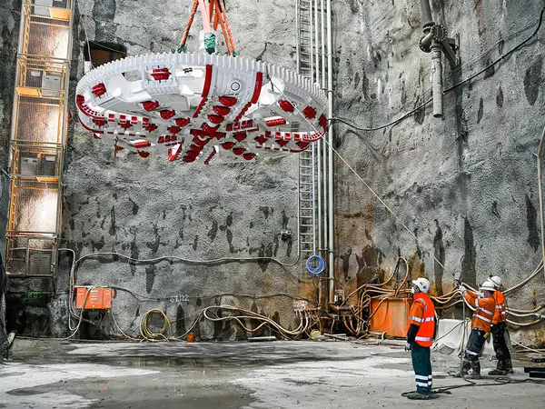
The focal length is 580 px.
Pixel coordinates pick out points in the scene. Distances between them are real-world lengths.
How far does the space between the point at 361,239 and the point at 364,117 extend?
3.51 m

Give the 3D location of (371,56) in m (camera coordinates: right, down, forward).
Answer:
(2.86, -4.25, 16.56)

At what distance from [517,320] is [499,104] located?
431 centimetres

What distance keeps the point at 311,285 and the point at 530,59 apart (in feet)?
26.4

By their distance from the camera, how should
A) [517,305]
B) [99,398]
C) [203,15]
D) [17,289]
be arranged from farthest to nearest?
[17,289] → [517,305] → [203,15] → [99,398]

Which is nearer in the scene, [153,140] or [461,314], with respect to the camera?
[153,140]

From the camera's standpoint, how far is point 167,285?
48.8 ft

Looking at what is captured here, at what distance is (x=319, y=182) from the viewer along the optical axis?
53.2 ft

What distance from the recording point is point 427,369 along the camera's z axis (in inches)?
249

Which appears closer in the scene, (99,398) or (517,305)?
(99,398)

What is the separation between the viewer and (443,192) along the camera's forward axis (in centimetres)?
1325

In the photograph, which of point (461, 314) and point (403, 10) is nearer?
point (461, 314)

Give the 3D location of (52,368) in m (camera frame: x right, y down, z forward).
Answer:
(-3.37, 2.51, 8.80)

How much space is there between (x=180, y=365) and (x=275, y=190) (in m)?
7.58

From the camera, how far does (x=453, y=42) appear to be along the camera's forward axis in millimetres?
13086

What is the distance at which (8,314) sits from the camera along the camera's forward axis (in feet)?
44.7

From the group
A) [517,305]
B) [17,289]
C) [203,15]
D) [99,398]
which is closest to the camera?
[99,398]

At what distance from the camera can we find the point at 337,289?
53.0 ft

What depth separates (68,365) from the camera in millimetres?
9219

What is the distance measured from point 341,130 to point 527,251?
7225mm

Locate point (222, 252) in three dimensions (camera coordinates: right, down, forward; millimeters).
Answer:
(-1324, 1275, 15383)

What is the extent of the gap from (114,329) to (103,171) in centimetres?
404

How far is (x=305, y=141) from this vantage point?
1031 centimetres
